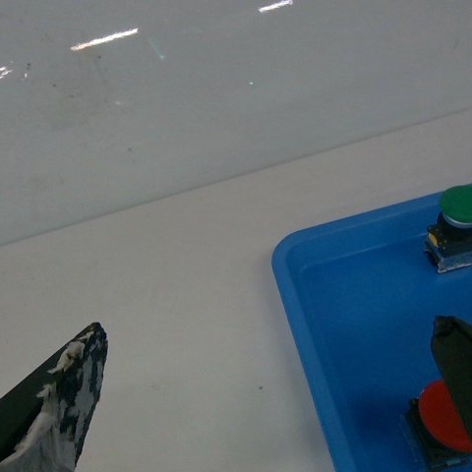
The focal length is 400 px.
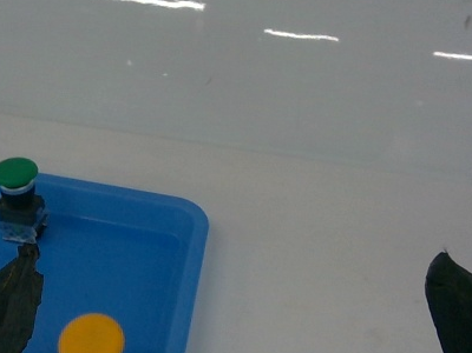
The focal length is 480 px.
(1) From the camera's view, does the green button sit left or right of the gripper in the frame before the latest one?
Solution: right
